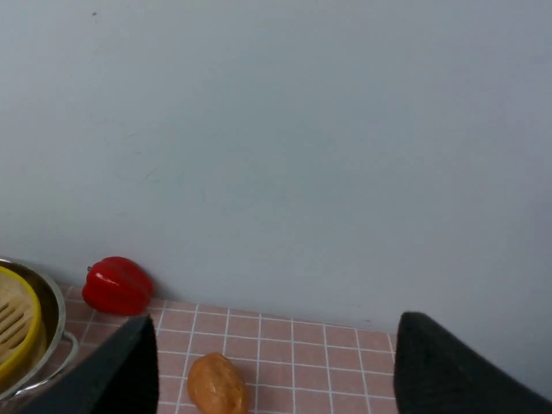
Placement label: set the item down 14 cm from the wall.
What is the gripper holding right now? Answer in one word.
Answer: Nothing
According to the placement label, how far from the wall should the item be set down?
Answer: The label says the item should be set down 14 cm from the wall.
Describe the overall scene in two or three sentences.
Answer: A surface with a pinkish-brown tiled pattern meets a plain, pale grey wall. A rounded red object and an orange-brown object rest on the tiles, and part of a metal vessel with something yellow-rimmed inside shows at the left edge. Two dark, blurry gripper fingers reach in from the bottom.
is the point at (16, 351) closer than 40cm to the camera
(yes/no)
Answer: No.
Which lies at the greater depth: the spot at (242, 78) or the spot at (410, 284)?
Answer: spot at (410, 284)
Tell me how far into the scene the spot at (57, 259) sits, measured from the camera. Measure in cm. Round it. Just the number.
Answer: 78
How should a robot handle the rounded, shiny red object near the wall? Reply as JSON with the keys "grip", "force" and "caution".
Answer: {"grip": "close the fingers around its sides", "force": "gentle", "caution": "avoid bumping the wall behind it, and don't squeeze hard in case it is soft"}
